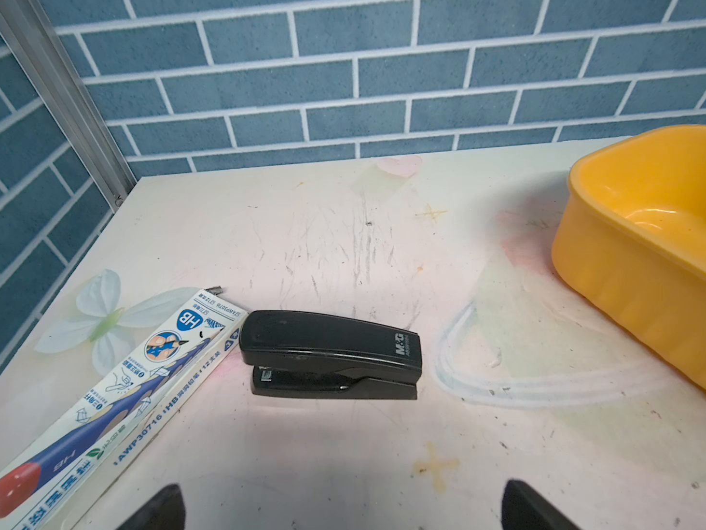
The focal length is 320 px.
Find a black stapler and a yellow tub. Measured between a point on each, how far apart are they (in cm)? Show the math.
Black stapler: at (313, 355), depth ~ 17.3 cm
Yellow tub: at (696, 242), depth ~ 25.9 cm
Difference in the image plane ~ 30.6 cm
Depth difference = 25.9 - 17.3 = 8.6 cm
Total distance = sqrt(difference in the image plane**2 + depth difference**2) = sqrt(30.6**2 + 8.6**2) = 31.8 cm
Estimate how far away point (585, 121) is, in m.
0.397
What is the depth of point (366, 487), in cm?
16.7
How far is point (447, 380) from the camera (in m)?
0.201
